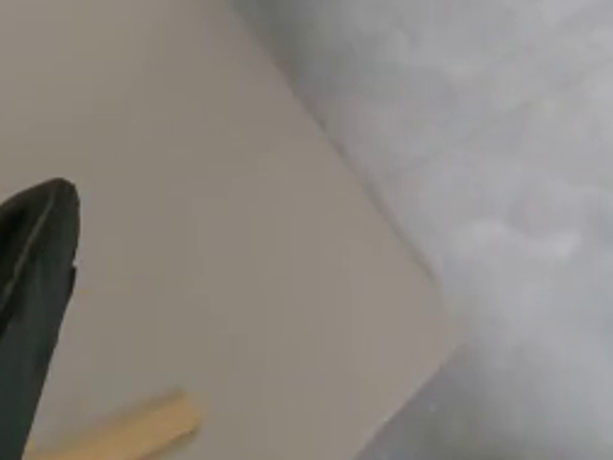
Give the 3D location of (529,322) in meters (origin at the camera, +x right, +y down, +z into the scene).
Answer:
(0.196, 0.082, 0.699)

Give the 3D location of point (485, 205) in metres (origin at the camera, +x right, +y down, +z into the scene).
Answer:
(0.160, -0.022, 0.708)

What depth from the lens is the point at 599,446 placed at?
686 millimetres

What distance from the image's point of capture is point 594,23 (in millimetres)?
666

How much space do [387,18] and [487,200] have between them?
189 millimetres

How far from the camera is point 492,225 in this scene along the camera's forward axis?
2.315ft

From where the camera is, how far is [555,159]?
685 mm

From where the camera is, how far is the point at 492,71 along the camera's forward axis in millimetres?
697

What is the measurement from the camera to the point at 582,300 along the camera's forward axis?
68.3 centimetres

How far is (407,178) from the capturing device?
0.730 metres

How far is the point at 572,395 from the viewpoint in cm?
69.1

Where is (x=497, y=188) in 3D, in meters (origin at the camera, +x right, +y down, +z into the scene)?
(0.170, -0.037, 0.703)

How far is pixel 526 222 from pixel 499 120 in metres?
0.093

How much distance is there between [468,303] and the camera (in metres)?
0.716
